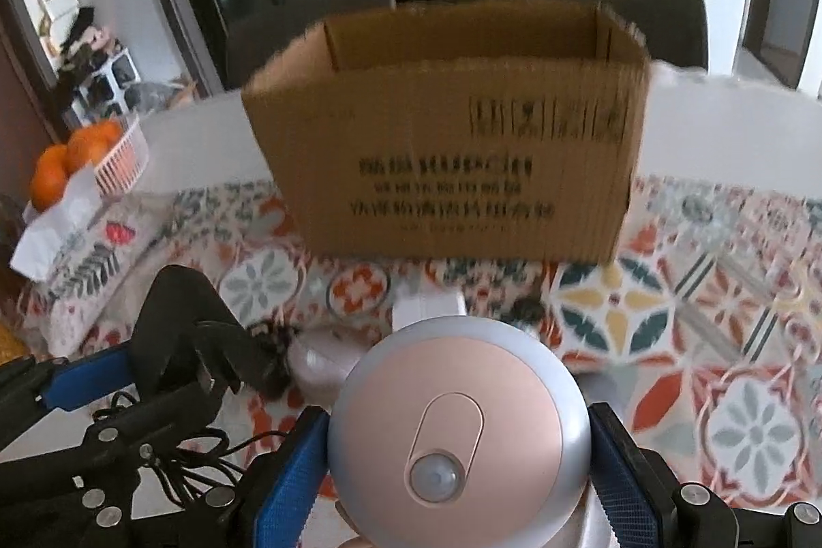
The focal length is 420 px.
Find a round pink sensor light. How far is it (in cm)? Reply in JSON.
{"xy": [455, 437], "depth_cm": 9.2}
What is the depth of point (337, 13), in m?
0.567
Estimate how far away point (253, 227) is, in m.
0.364
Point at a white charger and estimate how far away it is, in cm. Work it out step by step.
Pixel: (428, 305)
Edge pixels: (392, 315), (463, 298)
Apparent size = √((463 − 392)² + (315 − 298)²) = 73 px
True size ≈ 4.4 cm
Distance = focal length × true size ÷ apparent size = 420 × 4.4 ÷ 73 = 25.3 cm
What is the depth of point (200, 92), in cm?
145.2
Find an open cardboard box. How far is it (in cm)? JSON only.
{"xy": [455, 151], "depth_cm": 22.3}
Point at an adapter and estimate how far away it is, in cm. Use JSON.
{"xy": [175, 323], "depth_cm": 11.7}
